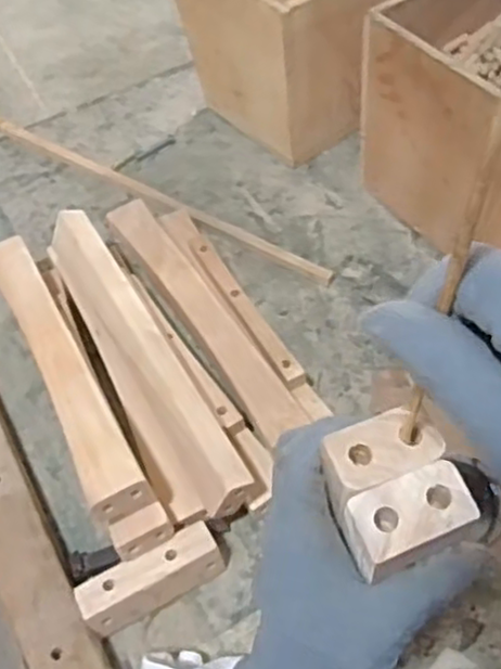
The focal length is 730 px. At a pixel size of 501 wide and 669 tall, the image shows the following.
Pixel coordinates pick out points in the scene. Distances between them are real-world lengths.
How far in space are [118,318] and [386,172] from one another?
1.230 ft

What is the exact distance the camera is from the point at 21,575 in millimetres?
647

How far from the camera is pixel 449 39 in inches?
33.71

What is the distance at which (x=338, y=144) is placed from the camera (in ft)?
3.210

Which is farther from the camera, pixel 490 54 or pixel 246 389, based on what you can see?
pixel 490 54

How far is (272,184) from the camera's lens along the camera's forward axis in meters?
0.962

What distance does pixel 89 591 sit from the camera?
0.619 meters

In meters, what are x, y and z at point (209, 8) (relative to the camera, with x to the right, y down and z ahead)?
(-0.049, -0.407, 0.917)

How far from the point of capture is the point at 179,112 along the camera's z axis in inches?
42.95

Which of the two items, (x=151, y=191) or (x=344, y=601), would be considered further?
(x=151, y=191)

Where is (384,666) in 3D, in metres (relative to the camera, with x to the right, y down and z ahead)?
(0.057, 0.140, 0.304)

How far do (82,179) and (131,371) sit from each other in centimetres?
40.0

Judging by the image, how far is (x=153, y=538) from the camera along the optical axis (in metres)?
0.622

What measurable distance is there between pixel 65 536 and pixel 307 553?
0.441 metres

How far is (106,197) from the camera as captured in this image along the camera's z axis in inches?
38.68

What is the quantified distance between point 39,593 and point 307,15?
65.2 centimetres

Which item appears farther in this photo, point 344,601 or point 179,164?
point 179,164

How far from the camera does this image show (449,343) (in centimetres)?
21.9

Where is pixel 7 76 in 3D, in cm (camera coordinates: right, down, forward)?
(-84.9, -90.9, 263.8)

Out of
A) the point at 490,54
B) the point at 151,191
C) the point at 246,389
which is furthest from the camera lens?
the point at 151,191

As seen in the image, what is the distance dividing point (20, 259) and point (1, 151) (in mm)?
323

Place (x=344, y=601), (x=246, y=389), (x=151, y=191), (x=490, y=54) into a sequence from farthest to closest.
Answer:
(x=151, y=191)
(x=490, y=54)
(x=246, y=389)
(x=344, y=601)

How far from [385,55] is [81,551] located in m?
0.591
